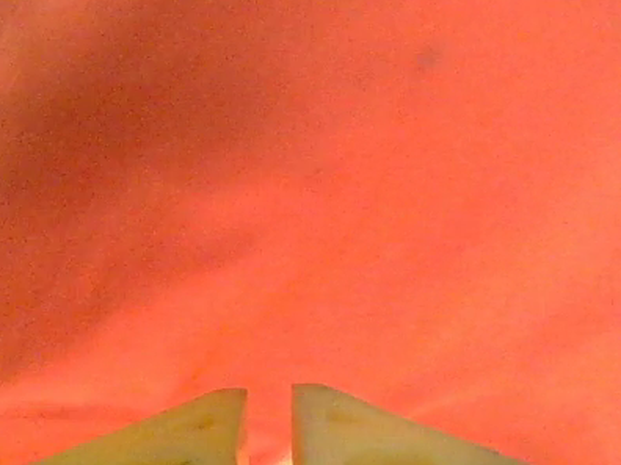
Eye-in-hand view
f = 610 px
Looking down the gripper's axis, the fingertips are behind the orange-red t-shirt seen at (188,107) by 5.7 cm.
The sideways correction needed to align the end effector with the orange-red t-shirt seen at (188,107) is 1.7 cm to the left.
